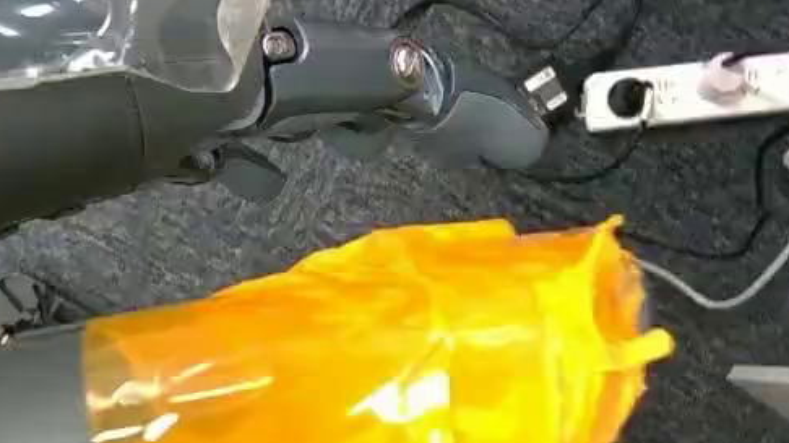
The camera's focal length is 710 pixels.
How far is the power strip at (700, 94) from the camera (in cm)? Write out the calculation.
Actual span ≈ 5.2 cm
Edge pixels: (697, 61), (704, 121)
Span in pixels = sqrt((704 - 697)^2 + (121 - 61)^2) = 60 px
Distance from the camera = focal length * actual span / span in pixels = 710 * 5.2 / 60 = 61.5 cm
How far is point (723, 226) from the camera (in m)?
0.650
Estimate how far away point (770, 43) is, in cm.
64.0
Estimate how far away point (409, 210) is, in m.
0.639
